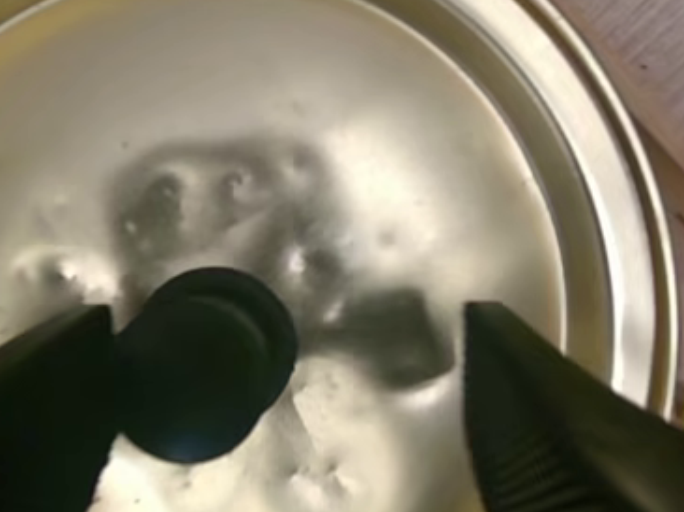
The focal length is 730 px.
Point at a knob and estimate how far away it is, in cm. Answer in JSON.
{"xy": [204, 361], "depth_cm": 11.3}
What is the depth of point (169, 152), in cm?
13.8
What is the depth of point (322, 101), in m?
0.14
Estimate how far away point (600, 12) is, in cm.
20.2
